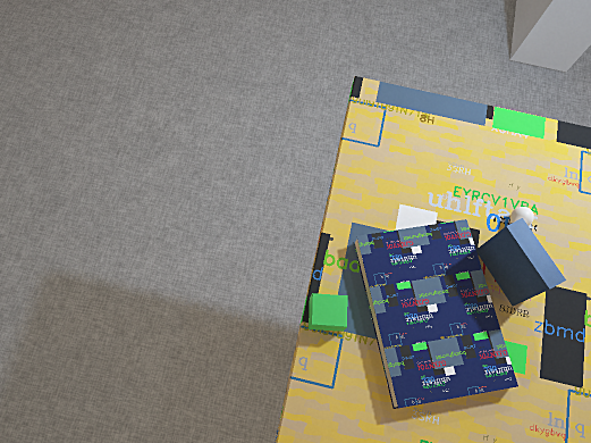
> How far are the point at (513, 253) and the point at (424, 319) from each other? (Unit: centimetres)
14
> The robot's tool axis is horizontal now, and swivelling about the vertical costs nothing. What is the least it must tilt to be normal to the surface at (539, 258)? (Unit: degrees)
90
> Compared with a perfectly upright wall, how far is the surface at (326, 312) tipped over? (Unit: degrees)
90
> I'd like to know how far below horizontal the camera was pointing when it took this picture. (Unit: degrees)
67
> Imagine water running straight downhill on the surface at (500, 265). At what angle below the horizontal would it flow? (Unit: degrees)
90
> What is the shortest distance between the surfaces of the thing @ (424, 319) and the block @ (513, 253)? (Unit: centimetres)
1
